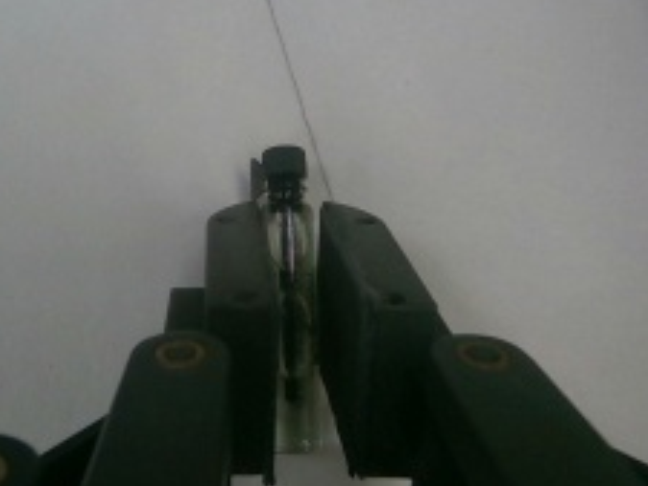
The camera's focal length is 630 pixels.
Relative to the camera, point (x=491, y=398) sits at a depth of 6.7 centimeters.
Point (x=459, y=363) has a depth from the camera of 7.2 centimeters.
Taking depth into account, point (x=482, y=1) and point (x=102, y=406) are 10.9 centimeters apart.
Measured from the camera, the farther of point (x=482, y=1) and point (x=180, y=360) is point (x=482, y=1).
